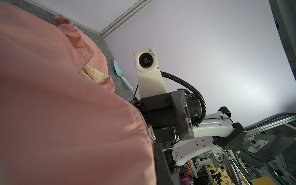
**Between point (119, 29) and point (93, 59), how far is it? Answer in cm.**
36.2

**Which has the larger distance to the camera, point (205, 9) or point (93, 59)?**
point (205, 9)

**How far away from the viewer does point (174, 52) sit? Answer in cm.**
69.4

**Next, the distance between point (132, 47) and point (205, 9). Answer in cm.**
50.0

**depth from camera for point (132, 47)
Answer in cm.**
72.1

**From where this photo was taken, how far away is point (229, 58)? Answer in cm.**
66.1

